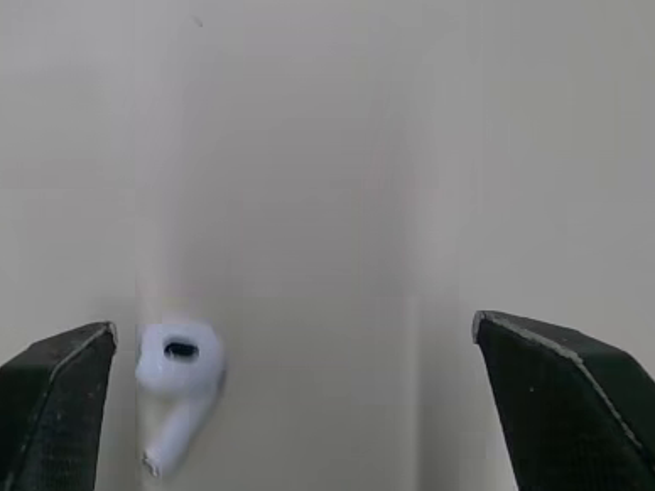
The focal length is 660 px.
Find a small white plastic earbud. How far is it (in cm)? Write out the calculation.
Pixel: (181, 363)
Opposite edges: (181, 323), (181, 459)
Size in the image = 459 - 323 = 136 px
Actual size ≈ 2.7 cm
Distance = focal length × actual size / size in the image = 660 × 2.7 / 136 = 13.1 cm
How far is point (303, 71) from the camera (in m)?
0.128
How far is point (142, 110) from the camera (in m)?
0.126
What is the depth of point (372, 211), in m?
0.132
